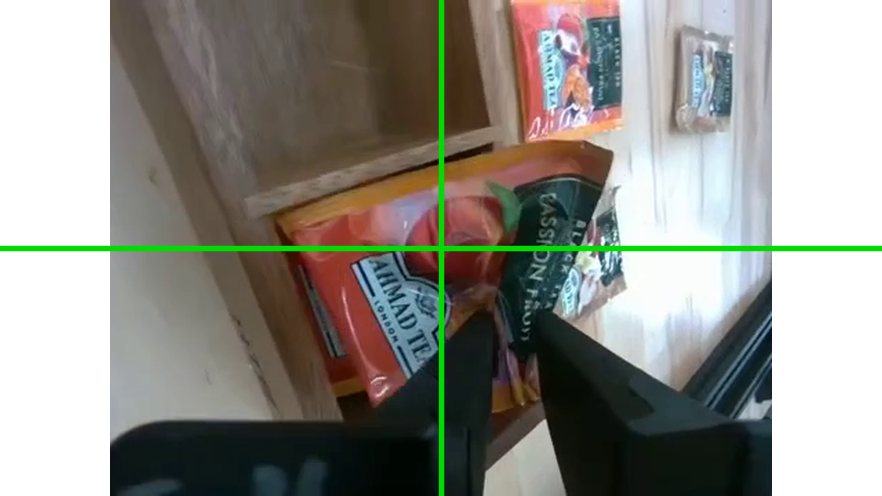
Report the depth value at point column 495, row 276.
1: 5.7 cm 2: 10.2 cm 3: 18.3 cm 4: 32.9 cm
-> 2
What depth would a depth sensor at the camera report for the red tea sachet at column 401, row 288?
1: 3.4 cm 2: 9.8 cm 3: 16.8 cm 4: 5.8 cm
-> 2
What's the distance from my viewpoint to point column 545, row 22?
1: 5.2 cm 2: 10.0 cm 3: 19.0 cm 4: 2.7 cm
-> 3
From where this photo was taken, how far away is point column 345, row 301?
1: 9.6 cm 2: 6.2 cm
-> 1
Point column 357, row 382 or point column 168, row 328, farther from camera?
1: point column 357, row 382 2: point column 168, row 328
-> 2
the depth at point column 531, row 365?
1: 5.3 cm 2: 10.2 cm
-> 2
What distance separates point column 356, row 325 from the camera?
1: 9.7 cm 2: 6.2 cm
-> 1
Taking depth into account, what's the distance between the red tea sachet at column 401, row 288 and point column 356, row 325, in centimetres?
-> 1.2 cm
